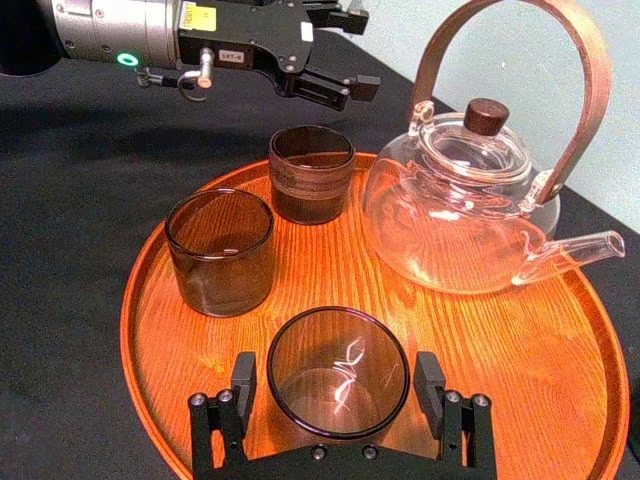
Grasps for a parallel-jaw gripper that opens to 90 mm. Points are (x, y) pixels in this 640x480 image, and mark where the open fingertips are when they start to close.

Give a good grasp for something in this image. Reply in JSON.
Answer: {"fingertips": [[258, 172], [362, 179]]}

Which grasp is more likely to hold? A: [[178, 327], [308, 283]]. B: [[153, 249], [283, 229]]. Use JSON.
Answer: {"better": "B", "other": "slips"}

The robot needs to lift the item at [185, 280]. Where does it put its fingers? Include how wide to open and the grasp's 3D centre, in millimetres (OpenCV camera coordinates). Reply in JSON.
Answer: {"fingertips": [[154, 262], [289, 244]], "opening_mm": 89, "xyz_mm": [-66, 5, 264]}

